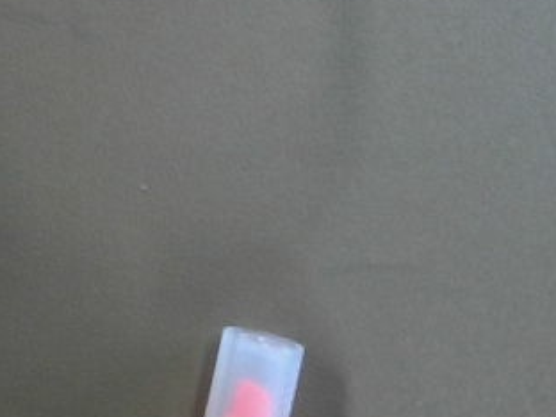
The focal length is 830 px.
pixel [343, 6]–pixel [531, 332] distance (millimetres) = 75
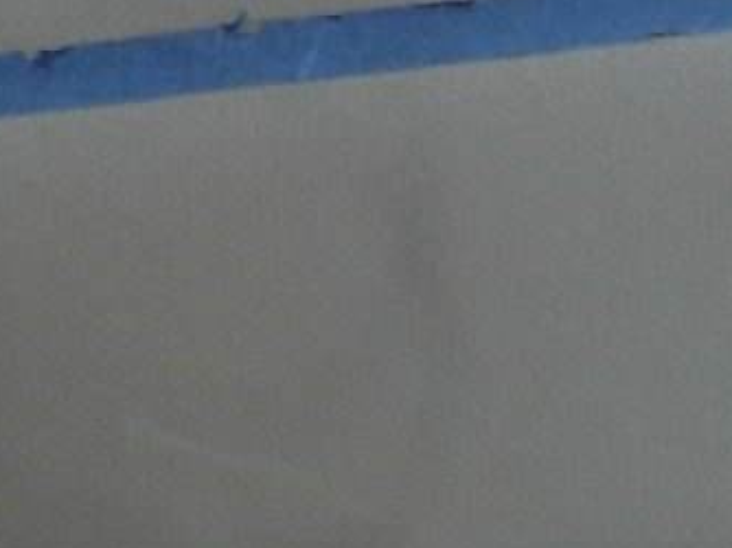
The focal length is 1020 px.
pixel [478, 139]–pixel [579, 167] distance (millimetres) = 16
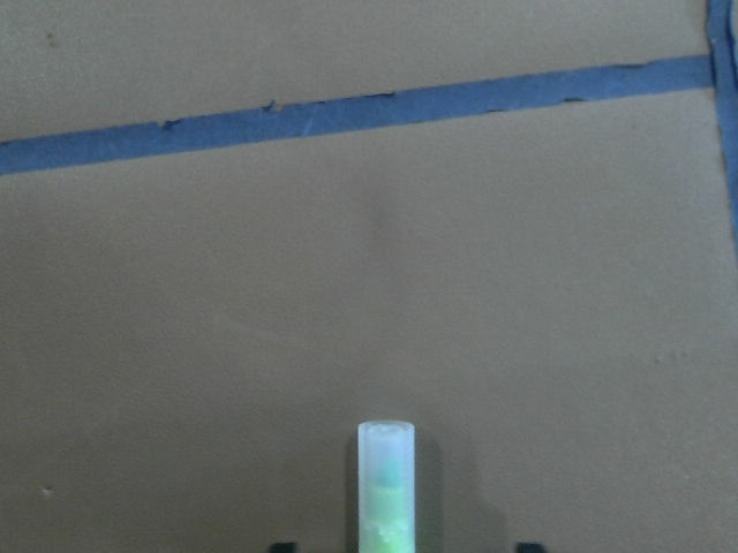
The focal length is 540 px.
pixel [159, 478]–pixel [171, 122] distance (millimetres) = 104
